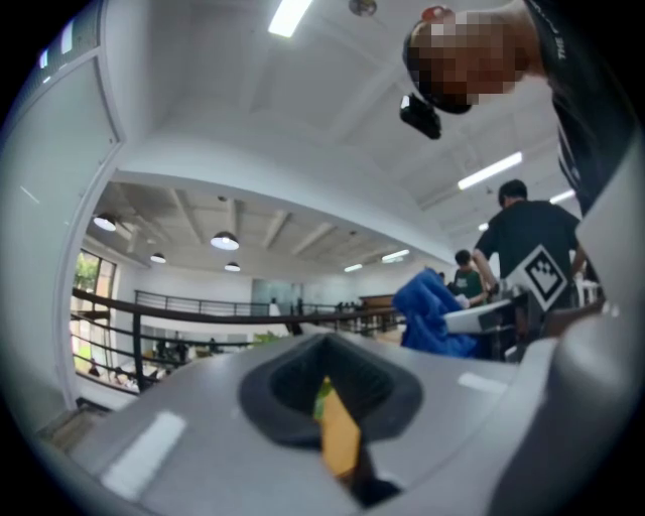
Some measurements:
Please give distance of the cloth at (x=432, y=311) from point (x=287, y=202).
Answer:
The real-world distance between the cloth at (x=432, y=311) and point (x=287, y=202) is approximately 161.8cm.
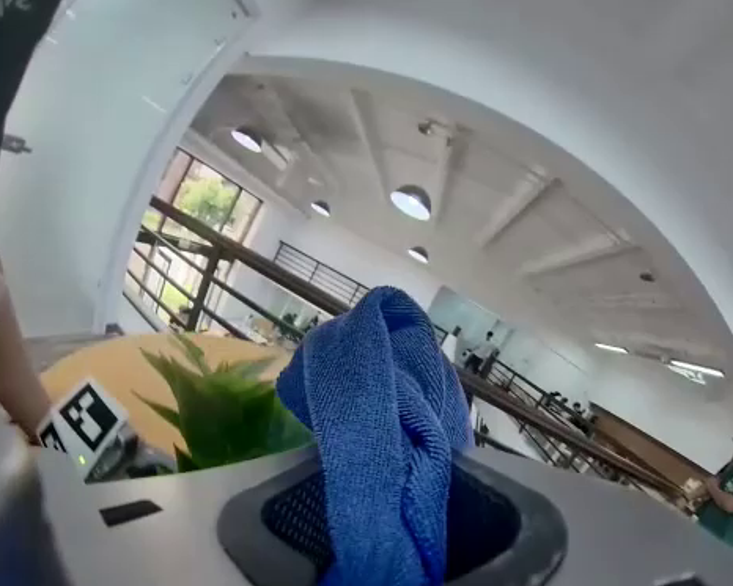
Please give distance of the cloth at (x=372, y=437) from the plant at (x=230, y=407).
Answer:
The real-world distance between the cloth at (x=372, y=437) and the plant at (x=230, y=407) is approximately 17.1cm.
